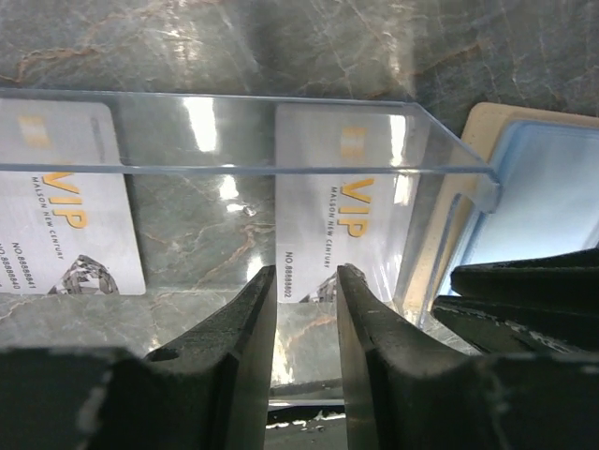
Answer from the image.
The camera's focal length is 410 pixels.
[request] For this photo, is the surface at (352, 382) or the surface at (553, 247) closer to the camera?
[reply] surface at (352, 382)
[request] What is the depth value of the surface at (510, 206)? Answer in millimeters. Number only.
[reply] 167
[request] Does the surface at (274, 66) appear deeper in the image than the surface at (302, 307)? Reply YES or NO.
[reply] NO
[request] Does the surface at (38, 154) sit beyond the 97 millimeters mark from the camera? Reply YES or NO.
[reply] YES
[request] Not the pixel distance, the real one: how far is the surface at (510, 206) from the surface at (38, 154)? Answer in millimeters. Number only.
[reply] 189
[request] the camera and the surface at (194, 59) more than 79 millimeters apart? Reply YES or NO.
[reply] YES
